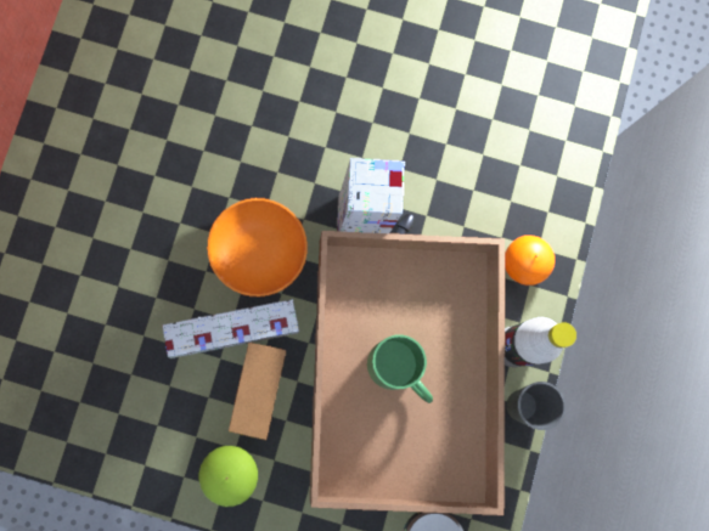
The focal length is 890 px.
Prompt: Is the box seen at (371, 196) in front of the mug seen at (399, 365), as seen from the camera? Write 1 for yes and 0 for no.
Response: 1

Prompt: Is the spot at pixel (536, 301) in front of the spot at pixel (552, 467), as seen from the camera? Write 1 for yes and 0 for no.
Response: 1

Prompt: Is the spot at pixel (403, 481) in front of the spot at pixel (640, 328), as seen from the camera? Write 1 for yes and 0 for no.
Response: 1

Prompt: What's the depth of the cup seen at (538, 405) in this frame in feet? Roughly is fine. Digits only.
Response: 4

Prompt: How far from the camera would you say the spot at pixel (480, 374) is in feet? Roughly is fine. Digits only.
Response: 4

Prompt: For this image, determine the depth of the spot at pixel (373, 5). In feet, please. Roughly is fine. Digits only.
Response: 5

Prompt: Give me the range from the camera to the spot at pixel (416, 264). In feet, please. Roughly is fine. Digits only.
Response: 4

